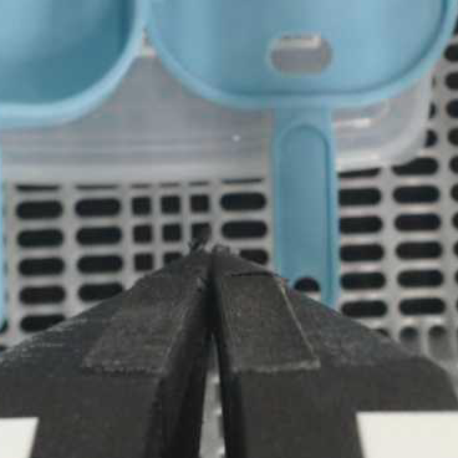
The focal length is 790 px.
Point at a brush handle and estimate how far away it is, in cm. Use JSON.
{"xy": [305, 200], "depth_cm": 31.9}
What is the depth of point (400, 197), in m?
0.412
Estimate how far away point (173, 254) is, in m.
0.404
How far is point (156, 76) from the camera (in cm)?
32.5
